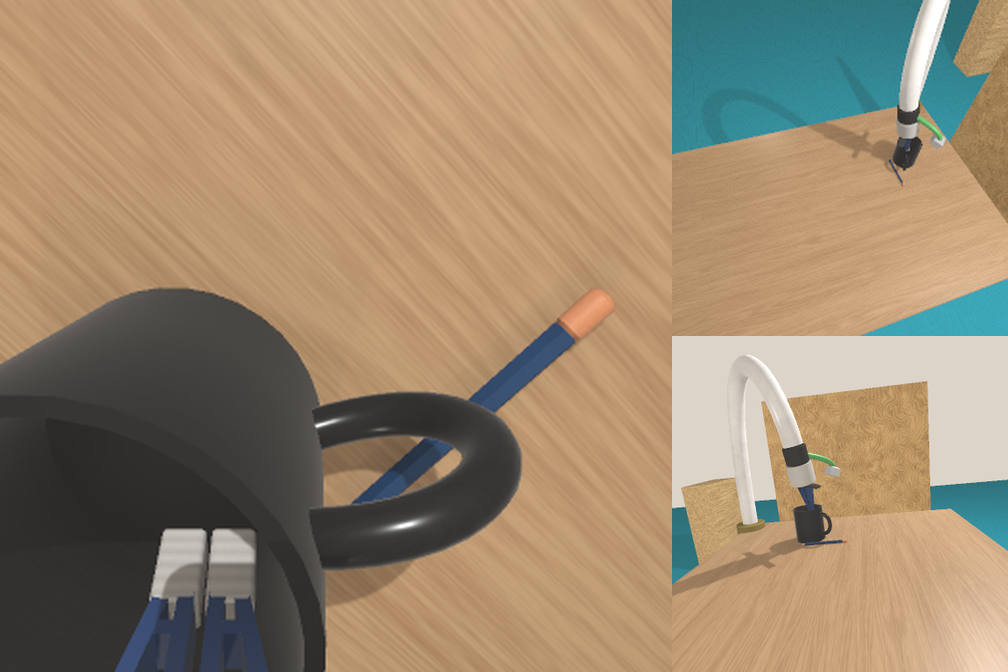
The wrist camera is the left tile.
Q1. is the spot at (477, 601) further away than 10 cm from cam
(Y/N)
A1. Y

Q2. is the pencil at pixel (500, 390) further away than 40 cm from cam
(Y/N)
A2. N

Q3. is the spot at (366, 278) further away than 33 cm from cam
(Y/N)
A3. N

Q4. is the spot at (546, 14) further away than 30 cm from cam
(Y/N)
A4. N

Q5. is the mug at pixel (63, 523) further away than 24 cm from cam
(Y/N)
A5. N

